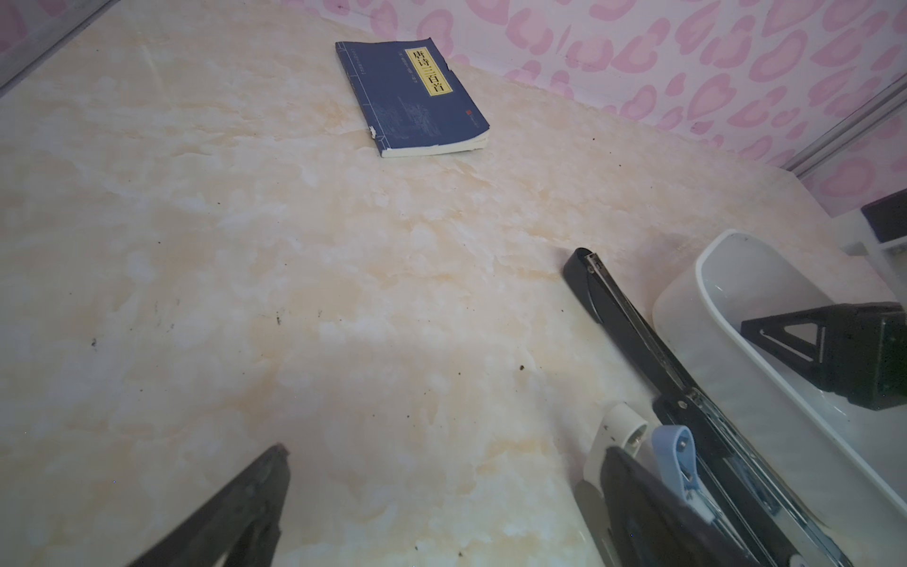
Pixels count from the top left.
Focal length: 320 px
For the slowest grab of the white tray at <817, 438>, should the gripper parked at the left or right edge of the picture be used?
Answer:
Left.
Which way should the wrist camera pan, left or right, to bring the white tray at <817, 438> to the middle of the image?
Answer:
Right.
